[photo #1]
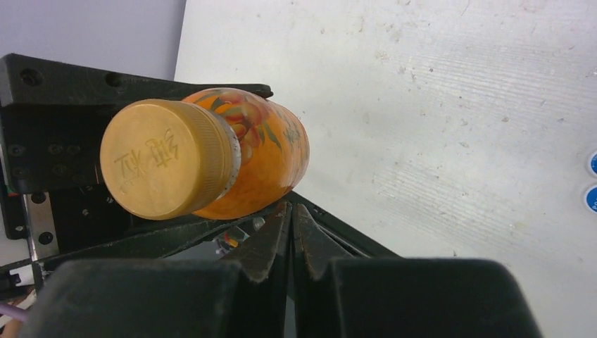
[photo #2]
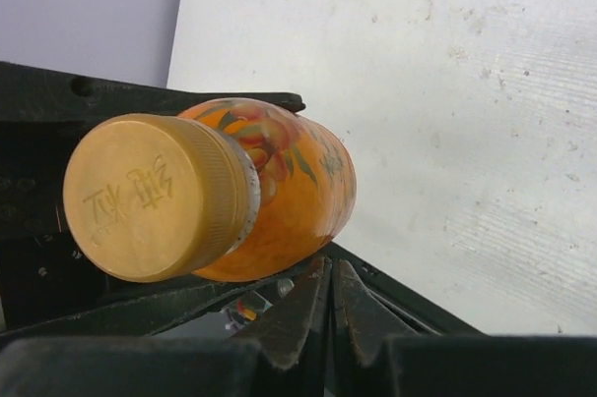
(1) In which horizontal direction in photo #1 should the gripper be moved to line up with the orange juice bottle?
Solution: left
